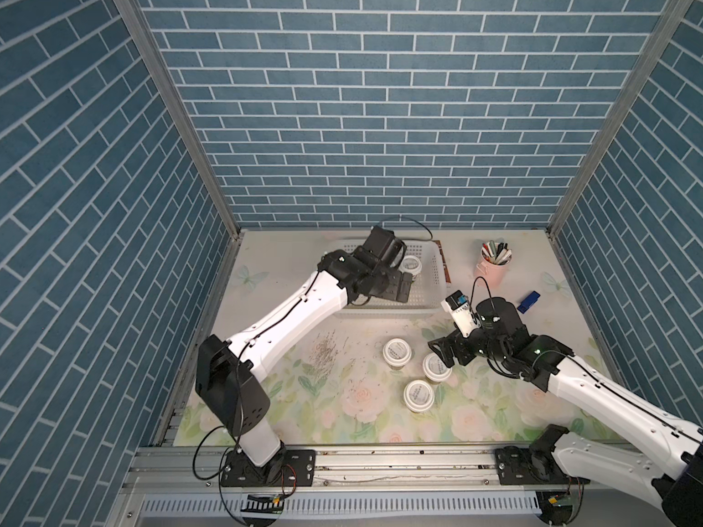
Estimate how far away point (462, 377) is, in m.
0.891
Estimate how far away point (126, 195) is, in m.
0.736
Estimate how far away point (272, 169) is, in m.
1.070
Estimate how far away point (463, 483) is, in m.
0.745
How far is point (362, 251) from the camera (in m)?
0.607
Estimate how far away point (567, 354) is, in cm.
55.1
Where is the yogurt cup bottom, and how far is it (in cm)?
(419, 395), 79.3 cm
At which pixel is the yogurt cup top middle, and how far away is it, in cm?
(396, 353), 86.3 cm
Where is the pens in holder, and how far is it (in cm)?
(498, 253), 103.9 cm
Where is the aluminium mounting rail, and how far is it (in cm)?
(151, 469), 76.1 cm
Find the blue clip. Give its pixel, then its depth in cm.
(527, 302), 101.0 cm
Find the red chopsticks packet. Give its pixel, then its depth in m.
(447, 273), 1.091 m
